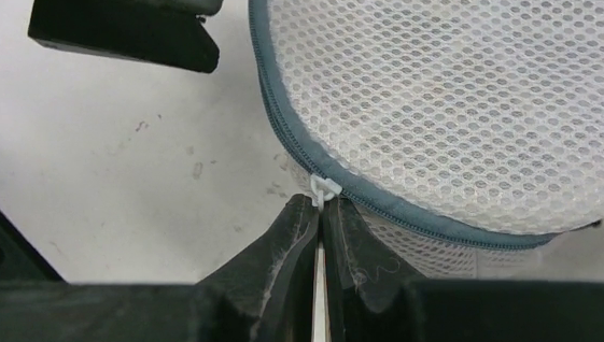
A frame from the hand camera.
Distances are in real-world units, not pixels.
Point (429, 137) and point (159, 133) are 241mm apart.
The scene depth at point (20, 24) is 418mm.
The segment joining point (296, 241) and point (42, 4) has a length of 163mm.
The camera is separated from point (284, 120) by 147mm.
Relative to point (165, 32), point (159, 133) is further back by 133mm.
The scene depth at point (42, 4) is 195mm.
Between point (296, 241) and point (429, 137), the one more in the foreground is point (296, 241).
